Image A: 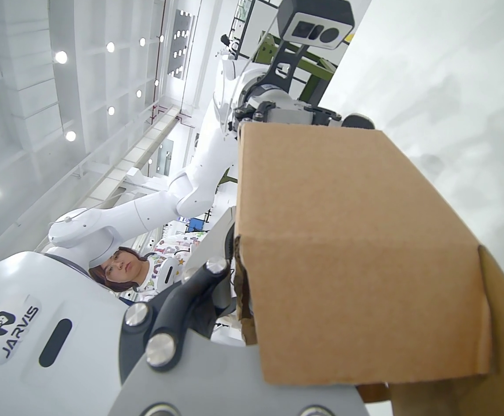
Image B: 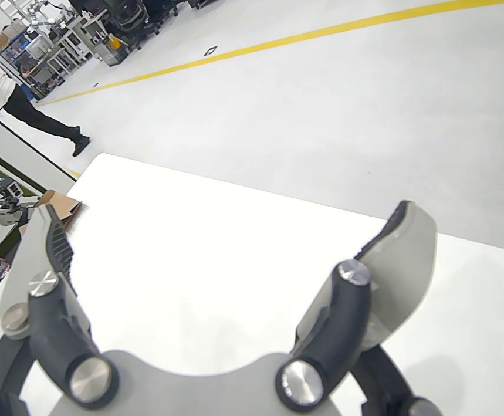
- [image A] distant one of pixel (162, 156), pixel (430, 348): pixel (162, 156)
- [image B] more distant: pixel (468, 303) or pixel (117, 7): pixel (117, 7)
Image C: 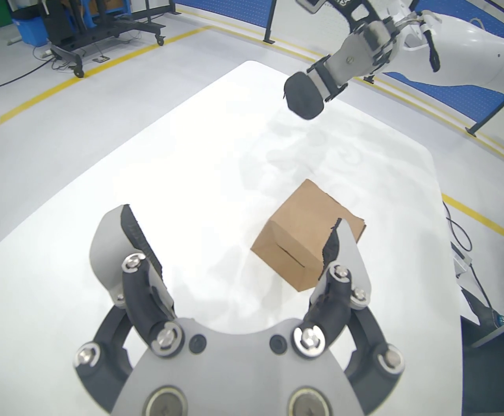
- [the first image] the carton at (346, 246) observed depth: 6.1 cm
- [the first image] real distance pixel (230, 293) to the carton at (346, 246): 5.0 cm
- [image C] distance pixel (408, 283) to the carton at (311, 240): 22.1 cm
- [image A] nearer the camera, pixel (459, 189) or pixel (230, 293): pixel (230, 293)
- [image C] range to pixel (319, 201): 20.0 cm
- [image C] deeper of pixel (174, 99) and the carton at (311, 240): pixel (174, 99)
